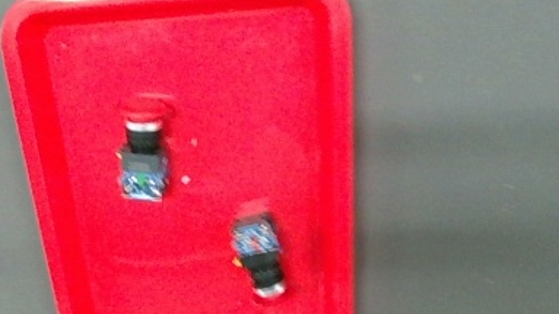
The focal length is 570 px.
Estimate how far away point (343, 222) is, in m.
0.47
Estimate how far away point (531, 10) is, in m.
0.41
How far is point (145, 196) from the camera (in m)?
0.47
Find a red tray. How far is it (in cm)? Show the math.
Pixel: (244, 57)
Opposite edges: (30, 174), (352, 170)
Apparent size = √((352 - 30)² + (174 - 170)²) = 322 px
Real size ≈ 26.7 cm
Depth = focal length · real size / apparent size = 570 · 26.7 / 322 = 47.3 cm
